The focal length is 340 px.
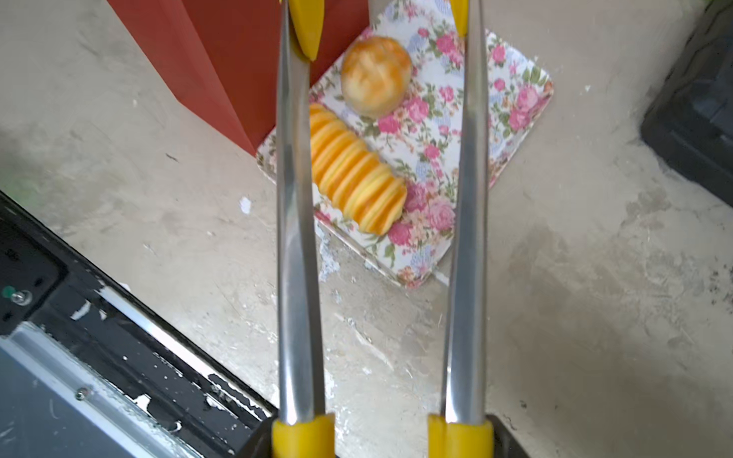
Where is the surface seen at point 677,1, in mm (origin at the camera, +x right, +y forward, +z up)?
(425, 455, 289)

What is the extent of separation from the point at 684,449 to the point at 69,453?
56.4 cm

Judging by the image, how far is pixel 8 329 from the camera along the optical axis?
11.94 inches

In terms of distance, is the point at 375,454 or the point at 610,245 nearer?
the point at 375,454

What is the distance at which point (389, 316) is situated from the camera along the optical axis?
0.331 metres

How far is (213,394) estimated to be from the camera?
1.009ft

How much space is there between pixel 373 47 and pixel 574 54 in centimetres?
26.7

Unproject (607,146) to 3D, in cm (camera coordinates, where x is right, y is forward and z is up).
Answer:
(28.5, 39.1, 9.0)

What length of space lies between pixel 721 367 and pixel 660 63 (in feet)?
1.135

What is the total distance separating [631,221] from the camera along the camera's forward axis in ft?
1.209

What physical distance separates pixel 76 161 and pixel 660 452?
2.108 feet

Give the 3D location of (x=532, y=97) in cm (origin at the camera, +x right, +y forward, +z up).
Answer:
(19.8, 40.0, 14.5)

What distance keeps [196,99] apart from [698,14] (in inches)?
25.37

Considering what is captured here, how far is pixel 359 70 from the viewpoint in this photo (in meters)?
0.344

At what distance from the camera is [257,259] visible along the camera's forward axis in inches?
13.36

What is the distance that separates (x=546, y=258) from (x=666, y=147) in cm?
18.4

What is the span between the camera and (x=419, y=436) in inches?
11.97

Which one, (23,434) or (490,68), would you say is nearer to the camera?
(23,434)

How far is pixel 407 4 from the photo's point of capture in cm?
42.3

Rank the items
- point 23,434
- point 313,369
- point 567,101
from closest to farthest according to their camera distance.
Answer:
point 313,369
point 23,434
point 567,101

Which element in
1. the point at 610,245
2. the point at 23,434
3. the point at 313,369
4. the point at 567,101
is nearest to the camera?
the point at 313,369

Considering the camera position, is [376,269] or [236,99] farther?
[376,269]

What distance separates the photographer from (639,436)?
312 millimetres
